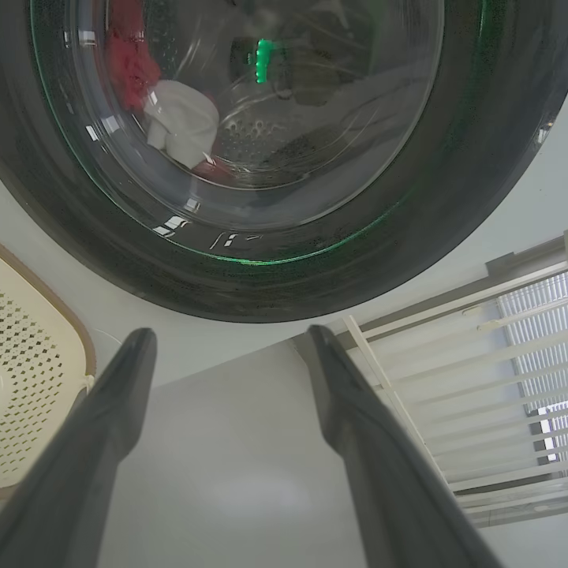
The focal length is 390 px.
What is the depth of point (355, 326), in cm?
171.1
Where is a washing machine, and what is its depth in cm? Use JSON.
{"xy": [255, 166], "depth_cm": 44.4}
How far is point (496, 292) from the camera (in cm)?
153.3
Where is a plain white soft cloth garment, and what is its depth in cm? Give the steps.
Pixel: (182, 111)
Opposite edges: (145, 100), (213, 142)
Apparent size = sqrt((213 - 145)**2 + (142 - 100)**2) = 80 px
Physical size ~ 8.5 cm
Depth = focal length * physical size / apparent size = 390 * 8.5 / 80 = 41.4 cm
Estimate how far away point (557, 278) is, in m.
1.46
